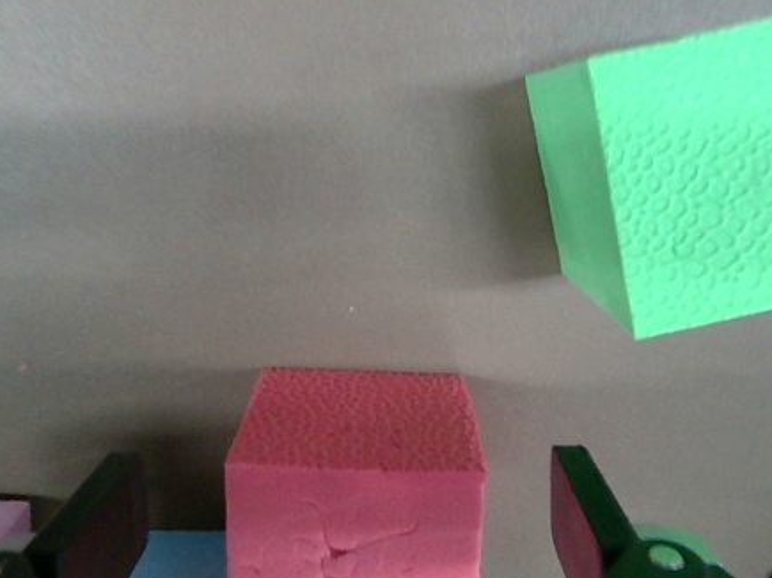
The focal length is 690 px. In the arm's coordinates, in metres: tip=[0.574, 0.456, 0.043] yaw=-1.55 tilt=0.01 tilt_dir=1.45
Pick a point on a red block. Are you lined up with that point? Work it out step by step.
Red block: pixel (350, 500)
Where the gripper would land: (349, 460)
Gap right in the image ≈ 0.001 m
Gap up in the image ≈ 0.000 m
Image right, in the arm's axes = (cos(yaw), sin(yaw)) = (cos(-1.55), sin(-1.55)) = (0.021, -1.000)
Image up, in the arm's axes = (-sin(yaw), cos(yaw)) = (1.000, 0.021)
Move = gap right × image right + gap up × image up = 0.001 × (0.021, -1.000) + 0.000 × (1.000, 0.021) = (0.000, -0.001) m
New position = tip + move = (0.574, 0.456) + (0.000, -0.001) = (0.574, 0.455) m
Length of the move = √(0.000² + (-0.001)²) = 0.001 m
Lined up (within 0.02 m)? 0.001 < 0.02, so yes
